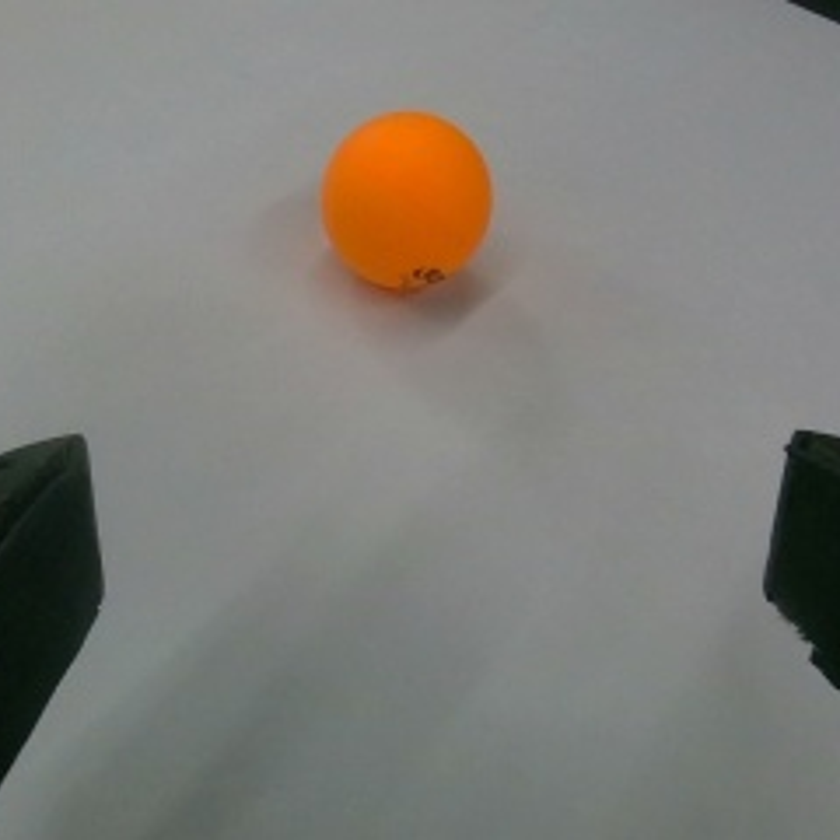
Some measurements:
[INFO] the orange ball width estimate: 0.038 m
